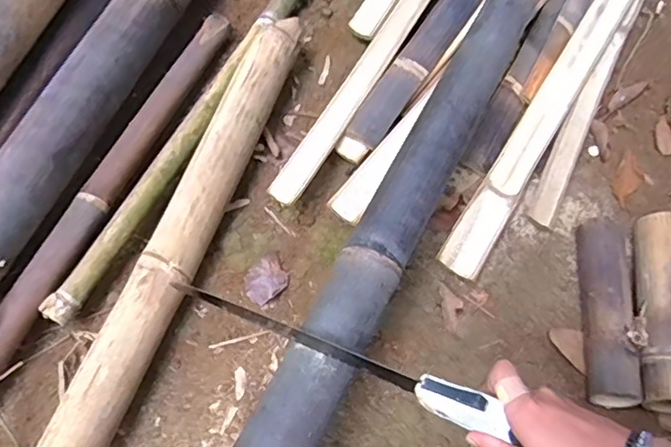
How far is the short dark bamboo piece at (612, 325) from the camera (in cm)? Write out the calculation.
Edges: (598, 218), (615, 409)
True size ≈ 24.2 cm
Size in the image = √((615 − 598)² + (409 − 218)²) = 192 px
Focal length ≈ 560 px
Depth = focal length × true size / size in the image = 560 × 24.2 / 192 = 70.6 cm
